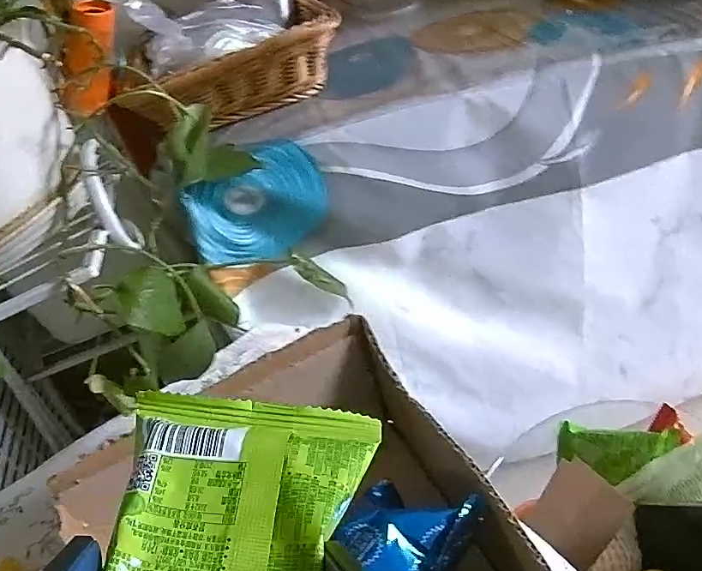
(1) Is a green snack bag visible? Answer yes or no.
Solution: Yes
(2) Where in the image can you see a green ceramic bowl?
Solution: I can't spot any green ceramic bowl.
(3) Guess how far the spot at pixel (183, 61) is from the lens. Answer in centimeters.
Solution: About 46.1 centimetres.
